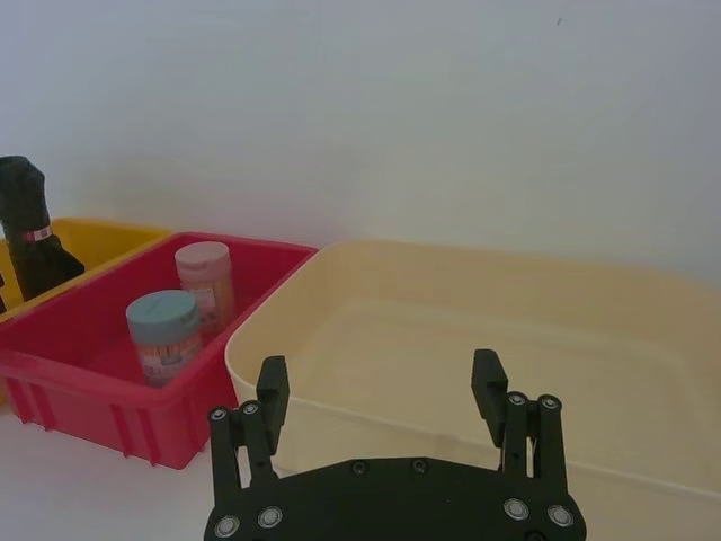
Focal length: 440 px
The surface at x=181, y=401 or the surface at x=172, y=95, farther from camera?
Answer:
The surface at x=172, y=95.
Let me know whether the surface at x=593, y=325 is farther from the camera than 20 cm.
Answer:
Yep.
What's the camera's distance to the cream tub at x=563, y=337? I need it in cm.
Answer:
41.6 cm.
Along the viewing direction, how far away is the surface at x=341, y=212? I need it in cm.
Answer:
47.0 cm.
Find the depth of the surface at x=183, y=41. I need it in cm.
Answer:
43.9 cm.
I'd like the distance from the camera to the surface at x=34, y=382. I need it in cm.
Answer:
28.8 cm.
